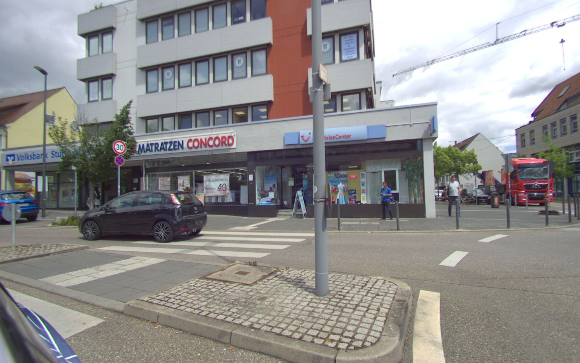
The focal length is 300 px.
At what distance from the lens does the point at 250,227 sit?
38.2 feet

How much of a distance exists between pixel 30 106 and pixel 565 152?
58378mm

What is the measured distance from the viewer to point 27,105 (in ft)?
110

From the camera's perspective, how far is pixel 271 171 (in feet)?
61.5

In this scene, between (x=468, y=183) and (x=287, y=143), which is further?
(x=468, y=183)

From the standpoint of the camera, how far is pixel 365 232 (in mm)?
9294

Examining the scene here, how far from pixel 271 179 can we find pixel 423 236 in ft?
31.0

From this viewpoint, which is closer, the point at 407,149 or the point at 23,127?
the point at 407,149

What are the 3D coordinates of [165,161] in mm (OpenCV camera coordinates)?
(-7708, -1175, 19276)

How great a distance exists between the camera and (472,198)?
25233 millimetres

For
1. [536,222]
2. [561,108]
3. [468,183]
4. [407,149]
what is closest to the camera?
[536,222]

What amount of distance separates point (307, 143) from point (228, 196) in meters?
5.46

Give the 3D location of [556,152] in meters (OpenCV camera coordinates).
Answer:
(30.26, -3.08, 33.63)

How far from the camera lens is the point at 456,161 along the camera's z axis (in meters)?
26.7

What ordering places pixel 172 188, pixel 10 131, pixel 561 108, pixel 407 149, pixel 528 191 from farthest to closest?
1. pixel 561 108
2. pixel 10 131
3. pixel 528 191
4. pixel 172 188
5. pixel 407 149

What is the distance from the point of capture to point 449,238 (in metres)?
8.25

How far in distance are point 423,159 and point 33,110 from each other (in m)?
37.9

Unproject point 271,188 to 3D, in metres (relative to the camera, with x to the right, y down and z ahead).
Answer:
(-0.76, 0.44, 16.59)

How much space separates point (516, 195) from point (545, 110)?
97.3 ft

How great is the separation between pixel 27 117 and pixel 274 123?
3054cm

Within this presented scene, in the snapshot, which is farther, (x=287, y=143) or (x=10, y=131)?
(x=10, y=131)

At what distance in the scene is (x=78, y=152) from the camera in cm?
1582

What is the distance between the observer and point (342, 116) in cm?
1458
